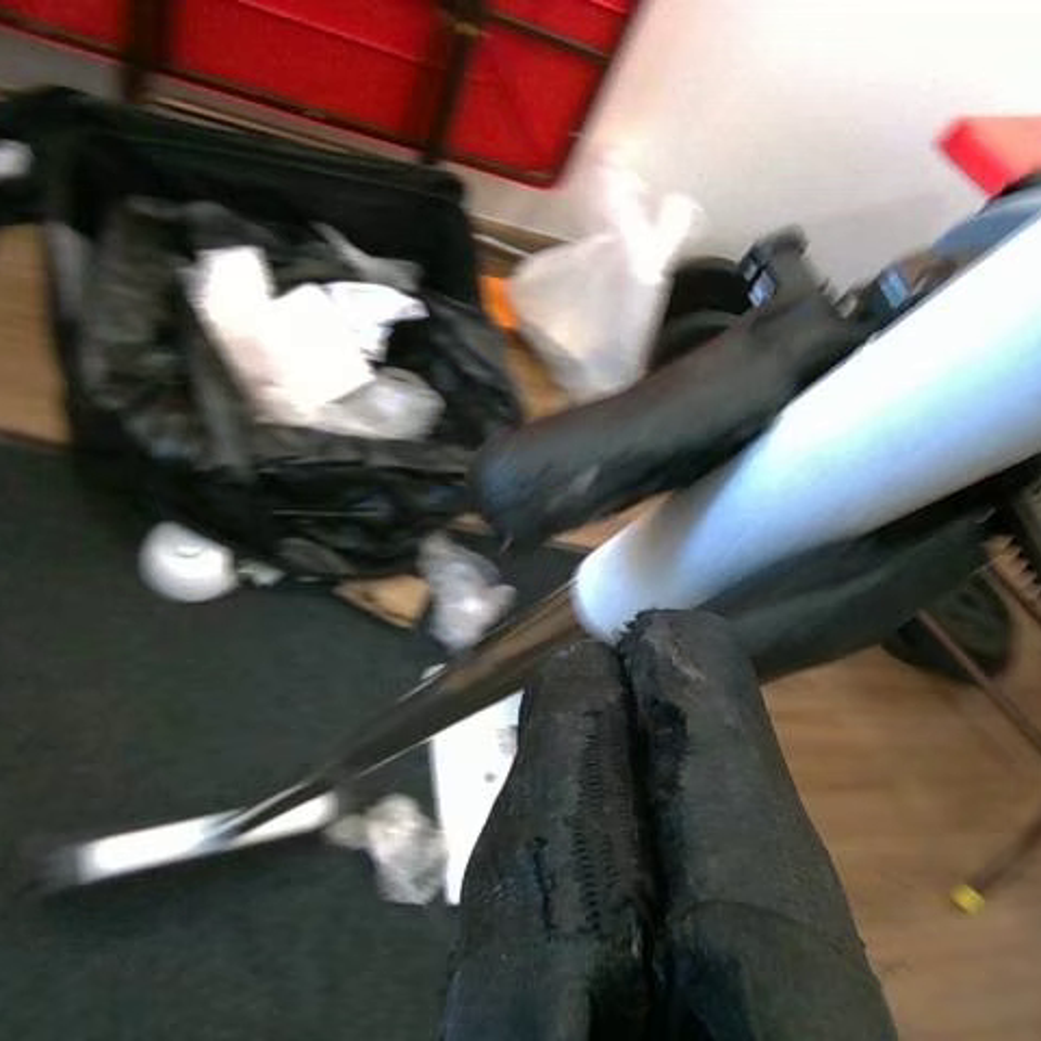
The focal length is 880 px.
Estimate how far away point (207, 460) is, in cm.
80.3
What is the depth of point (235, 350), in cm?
90.7
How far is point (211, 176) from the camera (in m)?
0.938
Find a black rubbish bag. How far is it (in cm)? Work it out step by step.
Location: (131, 189)
Opposite edges: (51, 304), (518, 405)
Span in the image = √((518 − 51)² + (405 − 304)²) = 478 px
Actual span ≈ 45.5 cm
Depth = focal length × actual span / span in the image = 880 × 45.5 / 478 = 83.8 cm
